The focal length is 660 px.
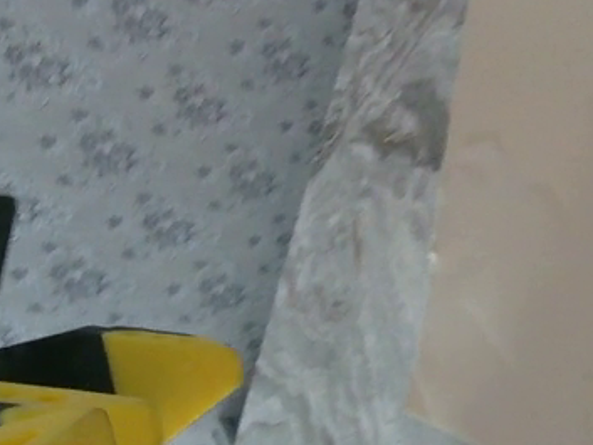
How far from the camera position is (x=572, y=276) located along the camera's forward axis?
11.72 inches

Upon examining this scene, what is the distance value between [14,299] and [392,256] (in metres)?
0.337

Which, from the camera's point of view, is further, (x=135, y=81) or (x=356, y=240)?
(x=135, y=81)

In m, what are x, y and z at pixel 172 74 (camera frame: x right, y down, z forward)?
(-0.104, -0.126, 0.573)

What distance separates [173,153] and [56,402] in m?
0.420

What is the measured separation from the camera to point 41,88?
544 mm

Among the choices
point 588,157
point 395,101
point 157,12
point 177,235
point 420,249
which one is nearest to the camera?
point 588,157

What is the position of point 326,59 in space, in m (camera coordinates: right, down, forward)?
(0.029, -0.154, 0.614)

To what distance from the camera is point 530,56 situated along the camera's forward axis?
342mm

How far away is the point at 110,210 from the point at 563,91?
40.9 cm

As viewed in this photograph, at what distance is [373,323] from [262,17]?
0.293 m

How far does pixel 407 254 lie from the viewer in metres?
0.427

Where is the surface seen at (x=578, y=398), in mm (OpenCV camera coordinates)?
(127, 80, 285)

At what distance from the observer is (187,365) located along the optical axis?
0.958 ft

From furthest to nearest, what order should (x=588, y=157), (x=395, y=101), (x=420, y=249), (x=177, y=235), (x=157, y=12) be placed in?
(x=177, y=235) > (x=157, y=12) > (x=395, y=101) > (x=420, y=249) > (x=588, y=157)

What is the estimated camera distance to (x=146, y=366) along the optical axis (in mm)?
294

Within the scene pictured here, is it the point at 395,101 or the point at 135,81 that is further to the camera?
the point at 135,81

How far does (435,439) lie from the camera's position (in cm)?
37.6

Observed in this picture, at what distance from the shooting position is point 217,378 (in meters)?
0.290

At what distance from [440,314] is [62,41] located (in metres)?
0.365

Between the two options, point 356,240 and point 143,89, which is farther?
point 143,89

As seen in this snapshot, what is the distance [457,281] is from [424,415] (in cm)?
8.3

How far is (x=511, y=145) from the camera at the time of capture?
34.7cm
